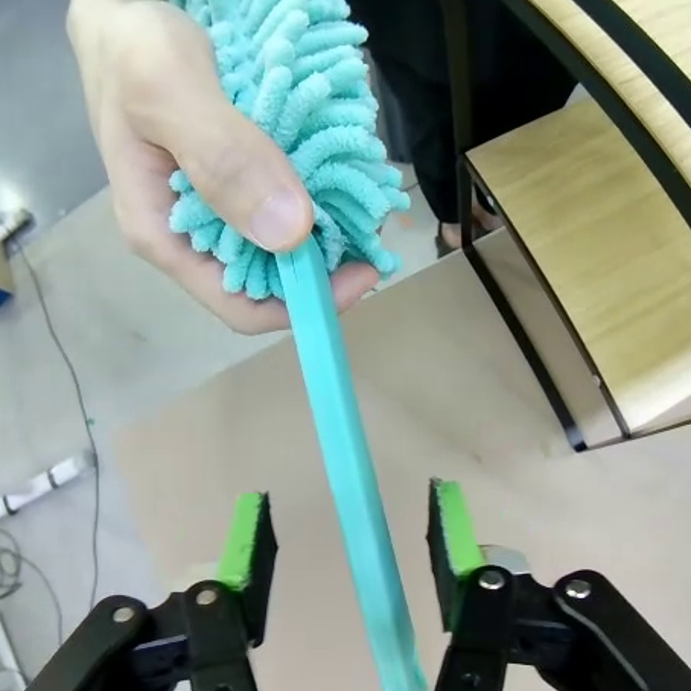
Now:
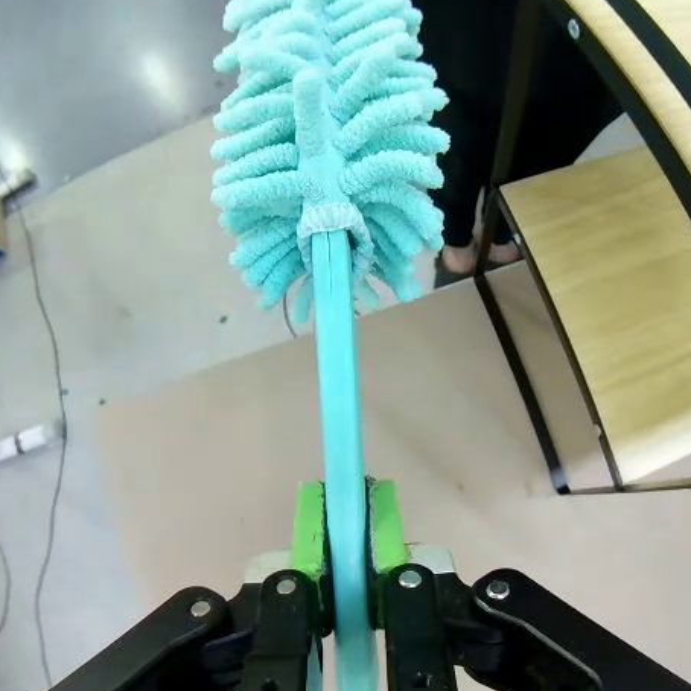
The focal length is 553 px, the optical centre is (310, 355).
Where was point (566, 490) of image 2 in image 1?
[583, 447]
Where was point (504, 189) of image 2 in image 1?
[470, 154]
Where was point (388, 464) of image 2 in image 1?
[402, 445]
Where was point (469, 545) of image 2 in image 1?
[494, 517]
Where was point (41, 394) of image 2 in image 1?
[68, 427]
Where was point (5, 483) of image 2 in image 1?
[44, 519]
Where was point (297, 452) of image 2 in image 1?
[311, 445]
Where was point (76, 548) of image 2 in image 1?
[122, 573]
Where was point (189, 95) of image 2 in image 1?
hidden
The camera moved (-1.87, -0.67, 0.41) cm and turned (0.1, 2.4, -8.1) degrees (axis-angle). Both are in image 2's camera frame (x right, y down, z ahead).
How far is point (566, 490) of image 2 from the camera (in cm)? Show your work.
In image 1: (583, 447)
Lens distortion: too large to triangulate
Depth ~ 41.6 cm
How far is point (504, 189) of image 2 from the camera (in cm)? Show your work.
In image 1: (470, 154)
Lens distortion: too large to triangulate
Depth ~ 32.7 cm
